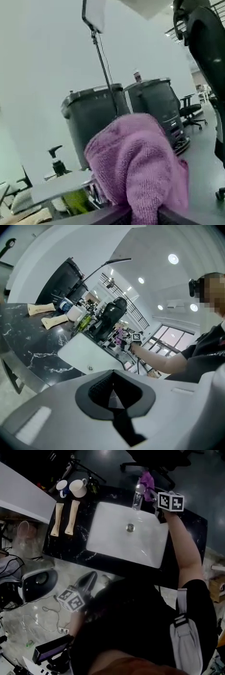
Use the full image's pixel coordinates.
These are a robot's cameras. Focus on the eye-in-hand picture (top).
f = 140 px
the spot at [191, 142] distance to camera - 189.2 centimeters
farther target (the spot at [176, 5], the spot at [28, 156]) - The spot at [28, 156]
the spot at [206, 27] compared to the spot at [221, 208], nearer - The spot at [206, 27]
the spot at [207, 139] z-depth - 182.2 centimeters
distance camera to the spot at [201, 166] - 120.5 centimeters
